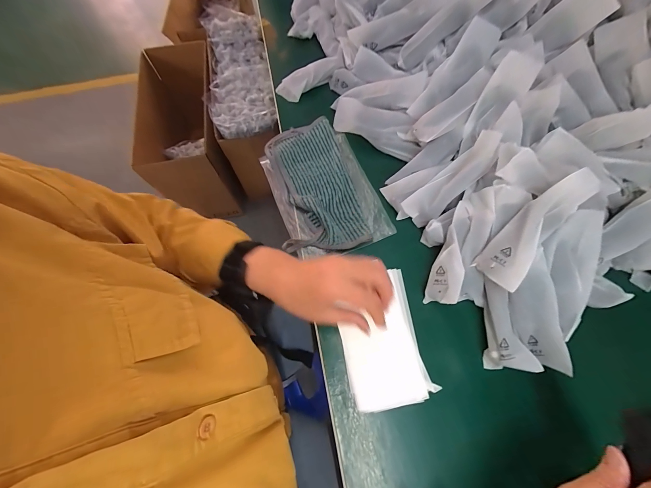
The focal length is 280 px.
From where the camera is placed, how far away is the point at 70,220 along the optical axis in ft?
0.680

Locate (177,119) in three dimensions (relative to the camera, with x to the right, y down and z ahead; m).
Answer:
(-0.844, -0.711, 1.608)

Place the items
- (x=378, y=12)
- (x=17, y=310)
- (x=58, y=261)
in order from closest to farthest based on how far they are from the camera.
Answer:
(x=17, y=310), (x=58, y=261), (x=378, y=12)

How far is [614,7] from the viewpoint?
34.8 cm

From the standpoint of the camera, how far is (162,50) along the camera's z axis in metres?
1.074

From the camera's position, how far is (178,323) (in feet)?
0.676

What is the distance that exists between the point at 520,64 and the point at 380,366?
42.3 centimetres

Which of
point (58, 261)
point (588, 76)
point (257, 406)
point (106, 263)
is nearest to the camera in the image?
point (58, 261)

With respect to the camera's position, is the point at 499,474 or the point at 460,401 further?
the point at 460,401

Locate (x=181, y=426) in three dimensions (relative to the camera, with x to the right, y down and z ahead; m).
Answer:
(-0.085, 0.108, 0.167)

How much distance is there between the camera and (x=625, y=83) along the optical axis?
36.2 cm

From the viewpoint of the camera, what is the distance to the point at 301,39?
1.837 ft

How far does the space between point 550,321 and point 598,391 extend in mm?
159

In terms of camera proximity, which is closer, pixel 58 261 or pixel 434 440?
pixel 58 261

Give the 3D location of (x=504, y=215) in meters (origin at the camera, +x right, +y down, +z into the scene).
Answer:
(0.223, -0.035, 0.352)

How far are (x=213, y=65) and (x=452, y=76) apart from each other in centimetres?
90.3

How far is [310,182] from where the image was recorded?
1.472 ft

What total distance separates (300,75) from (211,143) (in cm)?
58.5

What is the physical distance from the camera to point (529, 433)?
1.290 feet

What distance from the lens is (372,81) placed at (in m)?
0.462

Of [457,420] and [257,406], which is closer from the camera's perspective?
[257,406]

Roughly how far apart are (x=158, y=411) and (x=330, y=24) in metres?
0.631
